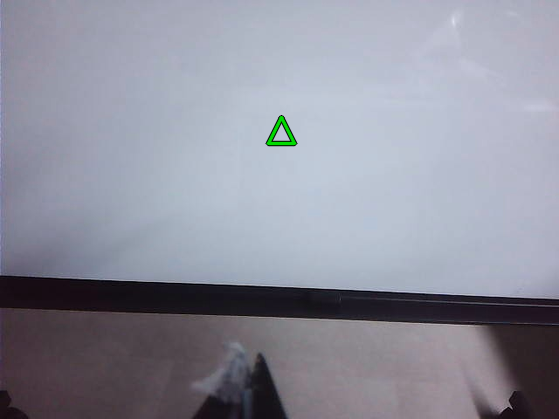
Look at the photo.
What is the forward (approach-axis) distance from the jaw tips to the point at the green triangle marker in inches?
10.1 inches
